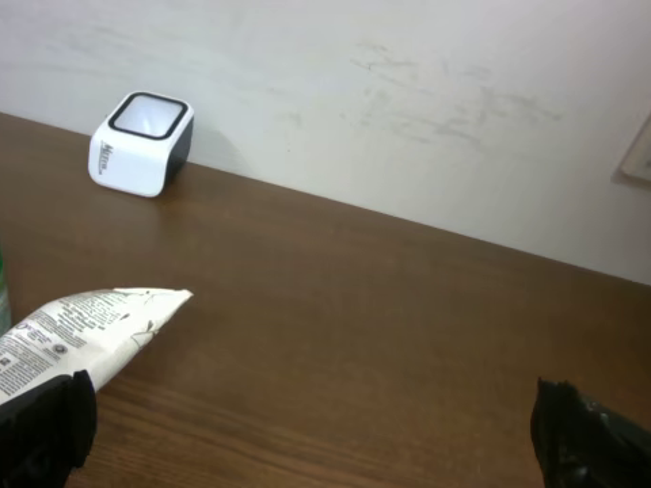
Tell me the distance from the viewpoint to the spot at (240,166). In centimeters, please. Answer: The depth is 62.8 centimeters.
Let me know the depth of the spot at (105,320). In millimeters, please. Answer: The depth is 281 millimeters.
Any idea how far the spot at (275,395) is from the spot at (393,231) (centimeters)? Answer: Roughly 34.3 centimeters.
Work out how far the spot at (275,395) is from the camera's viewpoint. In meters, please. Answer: I'd estimate 0.310 meters.
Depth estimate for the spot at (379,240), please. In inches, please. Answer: It's roughly 22.3 inches from the lens.
